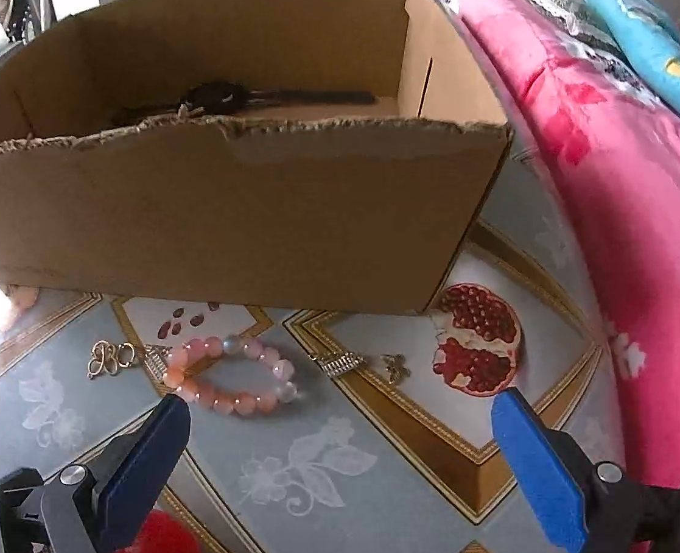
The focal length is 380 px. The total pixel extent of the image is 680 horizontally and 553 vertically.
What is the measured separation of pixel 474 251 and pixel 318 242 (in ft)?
0.363

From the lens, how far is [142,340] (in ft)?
0.568

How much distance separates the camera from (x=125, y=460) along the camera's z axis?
0.069m

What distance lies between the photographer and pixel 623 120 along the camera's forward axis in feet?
0.912

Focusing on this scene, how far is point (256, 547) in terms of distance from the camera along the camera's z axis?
123 mm

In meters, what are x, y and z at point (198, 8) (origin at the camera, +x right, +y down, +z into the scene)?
(-0.115, -0.220, 0.232)

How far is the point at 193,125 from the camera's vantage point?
0.307ft

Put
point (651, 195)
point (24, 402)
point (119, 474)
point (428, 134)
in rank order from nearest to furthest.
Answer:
point (119, 474), point (428, 134), point (24, 402), point (651, 195)

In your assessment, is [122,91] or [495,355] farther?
[122,91]

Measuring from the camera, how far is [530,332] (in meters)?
0.181

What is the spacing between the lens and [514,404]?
0.311 ft

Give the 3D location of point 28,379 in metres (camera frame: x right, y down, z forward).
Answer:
(-0.178, 0.056, 0.153)

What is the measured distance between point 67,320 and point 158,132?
14.9cm

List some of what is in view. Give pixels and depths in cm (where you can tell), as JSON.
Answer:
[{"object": "fruit-patterned table", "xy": [342, 468], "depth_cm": 14.6}, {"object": "pink floral bed", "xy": [676, 268]}]

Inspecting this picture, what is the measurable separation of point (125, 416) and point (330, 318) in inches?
4.53

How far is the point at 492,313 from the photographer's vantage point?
0.188 metres

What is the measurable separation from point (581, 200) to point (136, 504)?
0.363 meters

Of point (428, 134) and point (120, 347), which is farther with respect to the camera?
point (120, 347)
